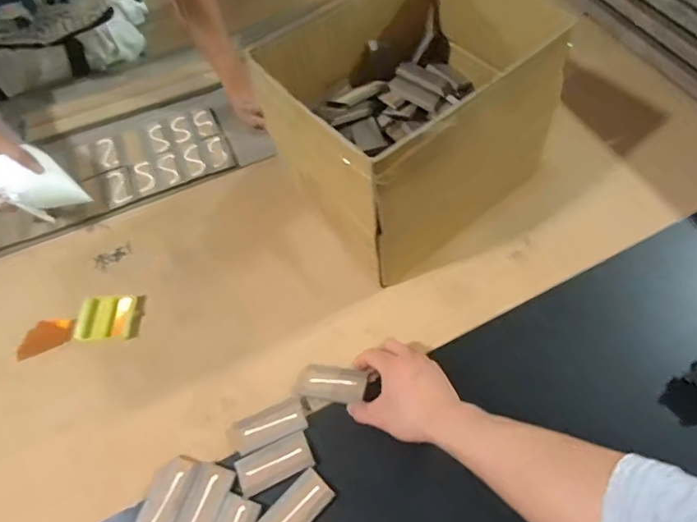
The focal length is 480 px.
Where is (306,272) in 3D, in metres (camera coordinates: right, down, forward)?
(-0.056, 0.015, 0.675)

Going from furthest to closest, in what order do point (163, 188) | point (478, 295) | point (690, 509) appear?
point (163, 188) → point (478, 295) → point (690, 509)

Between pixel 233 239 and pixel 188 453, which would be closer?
pixel 188 453

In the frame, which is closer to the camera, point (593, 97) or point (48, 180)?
point (48, 180)

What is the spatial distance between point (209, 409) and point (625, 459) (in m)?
0.455

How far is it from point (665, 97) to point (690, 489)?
0.743 metres

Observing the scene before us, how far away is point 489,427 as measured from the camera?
41.6 cm

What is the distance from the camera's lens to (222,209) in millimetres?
728

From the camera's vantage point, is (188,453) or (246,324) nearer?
(188,453)

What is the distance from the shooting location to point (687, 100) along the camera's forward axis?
2.491ft

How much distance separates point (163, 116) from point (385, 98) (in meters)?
0.414

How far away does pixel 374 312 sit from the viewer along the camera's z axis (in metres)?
0.634

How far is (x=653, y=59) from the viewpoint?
2.628 feet

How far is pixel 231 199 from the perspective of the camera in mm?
731

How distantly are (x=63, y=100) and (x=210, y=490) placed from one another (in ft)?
2.398

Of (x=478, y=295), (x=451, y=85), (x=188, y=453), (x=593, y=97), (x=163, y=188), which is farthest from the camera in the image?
(x=593, y=97)

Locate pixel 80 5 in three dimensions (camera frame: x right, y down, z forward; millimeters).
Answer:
(-445, -427, 819)

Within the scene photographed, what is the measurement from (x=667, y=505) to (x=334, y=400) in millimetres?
346

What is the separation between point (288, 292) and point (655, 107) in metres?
0.725

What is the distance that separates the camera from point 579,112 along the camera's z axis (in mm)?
898

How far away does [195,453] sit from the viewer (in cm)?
56.8

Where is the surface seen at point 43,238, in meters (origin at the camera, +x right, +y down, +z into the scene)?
(-0.466, -0.036, 0.767)

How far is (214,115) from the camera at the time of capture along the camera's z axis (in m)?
0.854
